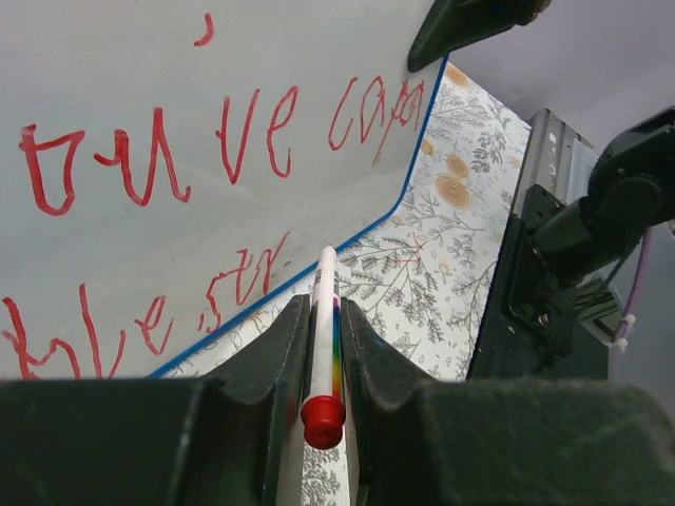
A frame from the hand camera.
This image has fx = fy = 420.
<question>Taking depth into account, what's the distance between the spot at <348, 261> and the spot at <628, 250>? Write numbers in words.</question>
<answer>Twenty-two centimetres.</answer>
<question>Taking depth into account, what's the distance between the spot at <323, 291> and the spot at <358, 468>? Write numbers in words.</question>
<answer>Nine centimetres.</answer>
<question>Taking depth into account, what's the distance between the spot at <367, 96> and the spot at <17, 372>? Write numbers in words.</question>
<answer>Nineteen centimetres.</answer>
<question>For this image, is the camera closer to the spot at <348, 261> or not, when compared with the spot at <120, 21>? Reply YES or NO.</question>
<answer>NO.</answer>
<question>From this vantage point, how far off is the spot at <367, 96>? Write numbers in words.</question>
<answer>Twenty-one centimetres.</answer>
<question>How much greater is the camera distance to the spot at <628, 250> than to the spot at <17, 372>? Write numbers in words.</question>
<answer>Eighteen centimetres.</answer>
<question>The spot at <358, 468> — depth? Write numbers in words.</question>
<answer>Six centimetres.</answer>
